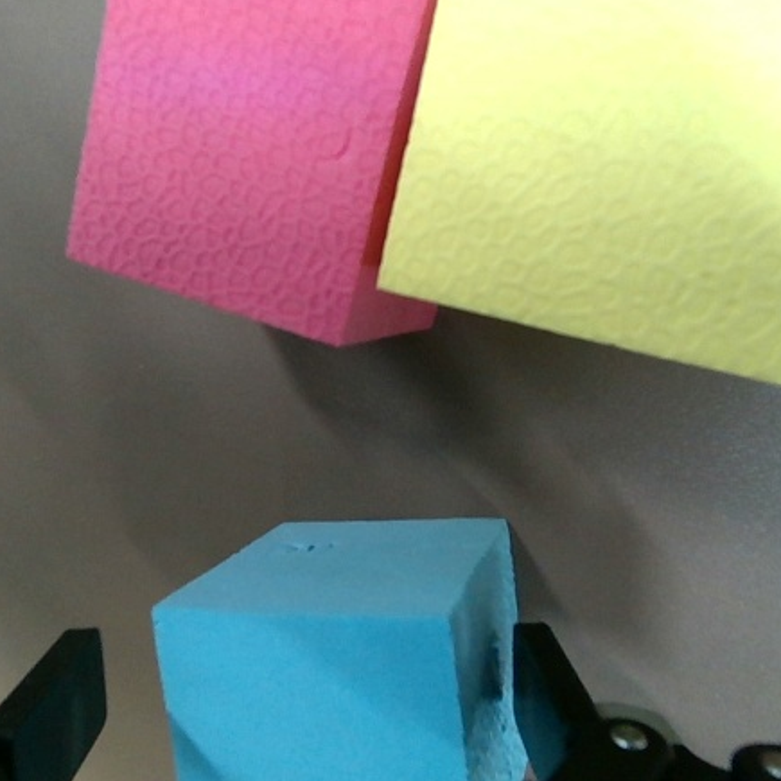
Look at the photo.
For someone standing opposite the camera and facing it, is the yellow block near (640, 148) to their left or right of the red block near (245, 148)?
left

In a mirrored copy of this image, which would be further right, the light blue block near (316, 670) or the yellow block near (640, 148)?
the light blue block

In a selfie-style mirrored version of this photo, is the red block near (245, 148) on the left side?
no

If the screen darkens row by row starting at the bottom, which of the light blue block near (316, 670) or the yellow block near (640, 148) goes dark first?
the light blue block

Measuring distance in pixels from the image's bottom edge, which of the yellow block near (640, 148) or the light blue block near (316, 670) is closer?
the light blue block

